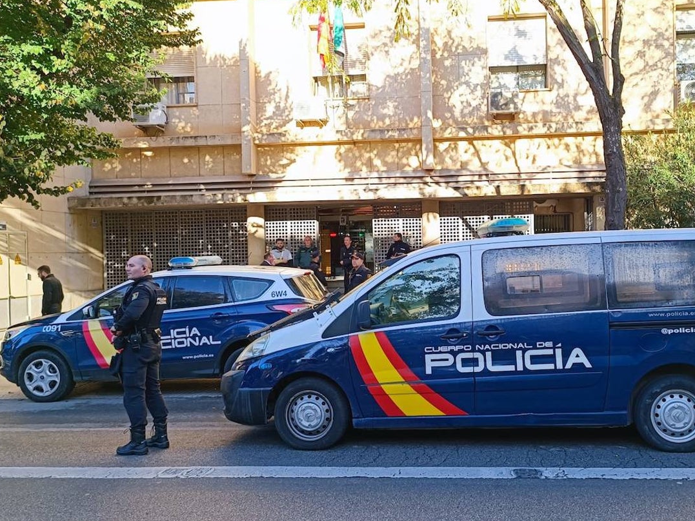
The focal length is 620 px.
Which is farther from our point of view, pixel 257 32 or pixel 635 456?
pixel 257 32

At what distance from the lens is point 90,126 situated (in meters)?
15.6

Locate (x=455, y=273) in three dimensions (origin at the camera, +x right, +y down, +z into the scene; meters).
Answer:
(0.98, 0.12, 5.67)

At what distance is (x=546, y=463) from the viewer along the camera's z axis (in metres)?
5.27

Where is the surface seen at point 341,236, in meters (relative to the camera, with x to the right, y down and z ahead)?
(-0.18, -0.64, 16.77)

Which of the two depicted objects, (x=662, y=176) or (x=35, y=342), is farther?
(x=662, y=176)

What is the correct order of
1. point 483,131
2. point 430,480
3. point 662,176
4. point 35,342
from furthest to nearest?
point 483,131
point 662,176
point 35,342
point 430,480

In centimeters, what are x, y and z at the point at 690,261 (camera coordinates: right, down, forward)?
(303, 1, 553)

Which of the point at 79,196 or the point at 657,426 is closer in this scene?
the point at 657,426

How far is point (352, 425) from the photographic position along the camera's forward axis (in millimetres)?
5777

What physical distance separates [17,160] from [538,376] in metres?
7.35

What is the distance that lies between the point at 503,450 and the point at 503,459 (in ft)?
0.86

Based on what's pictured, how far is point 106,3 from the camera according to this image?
330 inches

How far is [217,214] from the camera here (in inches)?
647

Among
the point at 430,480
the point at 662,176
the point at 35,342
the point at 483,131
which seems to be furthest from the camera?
the point at 483,131

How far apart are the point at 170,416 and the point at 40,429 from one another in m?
1.40

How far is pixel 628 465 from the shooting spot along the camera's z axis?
5.17m

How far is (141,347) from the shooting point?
5.68 meters

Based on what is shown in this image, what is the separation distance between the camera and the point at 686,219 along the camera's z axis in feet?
36.0

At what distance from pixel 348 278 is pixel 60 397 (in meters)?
5.59

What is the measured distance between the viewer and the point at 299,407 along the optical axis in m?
5.72

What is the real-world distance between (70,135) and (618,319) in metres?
8.35

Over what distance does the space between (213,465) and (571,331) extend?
3355mm
